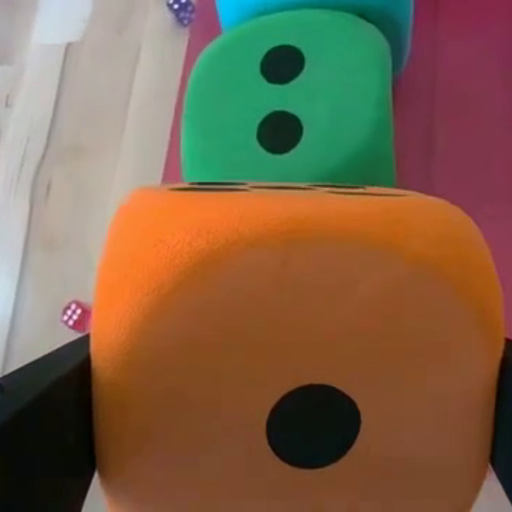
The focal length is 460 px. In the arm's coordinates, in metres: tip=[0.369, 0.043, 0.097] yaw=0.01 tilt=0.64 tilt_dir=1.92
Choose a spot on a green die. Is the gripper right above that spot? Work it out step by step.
Green die: at (288, 115)
Going straight down, the gripper lands at: (290, 340)
Offset right in the image ≈ -0.003 m
Offset up in the image ≈ 0.079 m
Image right, in the arm's axes = (cos(yaw), sin(yaw)) = (cos(0.01), sin(0.01)) = (1.000, 0.010)
Image up, in the arm's axes = (-sin(yaw), cos(yaw)) = (-0.010, 1.000)
Move = offset right * image right + offset up * image up = -0.003 * (1.000, 0.010) + 0.079 * (-0.010, 1.000) = (-0.004, 0.079) m
Goal = tip + move = (0.369, 0.043) + (-0.004, 0.079) = (0.365, 0.122) m
Length of the move = sqrt((-0.004)^2 + 0.079^2) = 0.079 m
Lined up (within 0.02 m)? 0.079 >= 0.02, so no
